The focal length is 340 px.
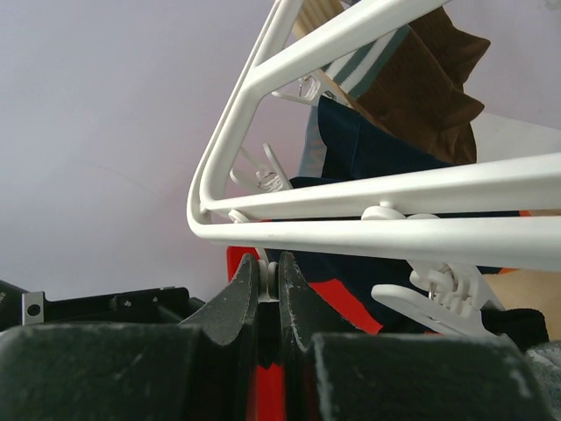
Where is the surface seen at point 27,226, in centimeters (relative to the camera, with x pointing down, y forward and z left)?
(2.6, 65.3, 48.6)

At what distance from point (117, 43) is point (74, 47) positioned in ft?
0.21

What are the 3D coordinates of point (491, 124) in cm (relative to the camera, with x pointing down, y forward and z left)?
(-17.3, 65.8, -40.9)

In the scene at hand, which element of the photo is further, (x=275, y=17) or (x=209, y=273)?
(x=209, y=273)

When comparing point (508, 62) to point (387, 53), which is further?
point (508, 62)

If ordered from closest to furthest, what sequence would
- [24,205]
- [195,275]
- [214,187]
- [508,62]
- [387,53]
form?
[214,187] < [387,53] < [508,62] < [24,205] < [195,275]

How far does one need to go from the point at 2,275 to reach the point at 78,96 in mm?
399

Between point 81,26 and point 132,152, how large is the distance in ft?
0.71

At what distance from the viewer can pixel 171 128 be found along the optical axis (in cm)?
66.3

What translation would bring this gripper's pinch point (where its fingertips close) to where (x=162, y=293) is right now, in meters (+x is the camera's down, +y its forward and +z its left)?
(0.033, 0.080, 0.075)

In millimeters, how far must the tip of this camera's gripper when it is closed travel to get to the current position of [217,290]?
775

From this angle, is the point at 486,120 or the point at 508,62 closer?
the point at 508,62

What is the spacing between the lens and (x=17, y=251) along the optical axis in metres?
0.67

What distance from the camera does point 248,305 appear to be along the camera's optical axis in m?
0.09

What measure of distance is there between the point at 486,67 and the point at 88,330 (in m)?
0.71

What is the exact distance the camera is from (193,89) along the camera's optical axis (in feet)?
2.11

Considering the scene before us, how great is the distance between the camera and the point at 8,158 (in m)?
0.59

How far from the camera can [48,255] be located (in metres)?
0.69

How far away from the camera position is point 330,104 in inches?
9.82

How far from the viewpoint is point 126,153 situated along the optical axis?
2.151 ft

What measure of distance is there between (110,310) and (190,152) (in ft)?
1.73

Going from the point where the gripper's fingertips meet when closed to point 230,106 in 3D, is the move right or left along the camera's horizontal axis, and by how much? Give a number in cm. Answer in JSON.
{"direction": "left", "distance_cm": 2.9}

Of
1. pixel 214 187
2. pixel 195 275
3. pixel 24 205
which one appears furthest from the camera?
pixel 195 275

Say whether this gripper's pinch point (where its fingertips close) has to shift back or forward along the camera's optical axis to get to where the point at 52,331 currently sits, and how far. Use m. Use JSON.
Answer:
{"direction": "back", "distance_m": 0.114}

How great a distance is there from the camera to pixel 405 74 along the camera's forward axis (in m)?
0.33

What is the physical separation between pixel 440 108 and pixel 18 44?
618mm

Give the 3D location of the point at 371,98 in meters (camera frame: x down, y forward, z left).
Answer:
(-0.111, 0.330, -0.088)
